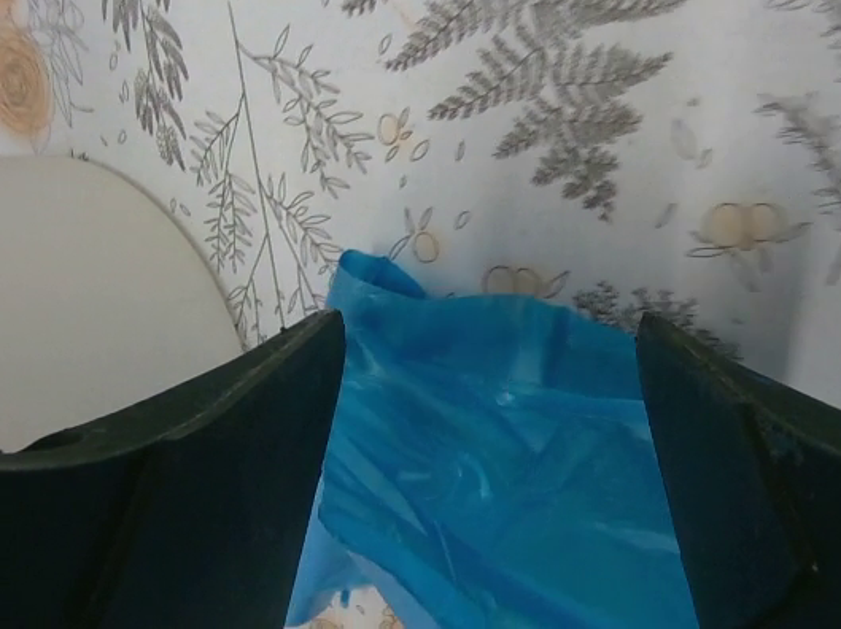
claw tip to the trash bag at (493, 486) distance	5.0 centimetres.
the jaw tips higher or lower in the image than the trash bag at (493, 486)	Higher.
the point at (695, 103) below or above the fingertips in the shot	Above.
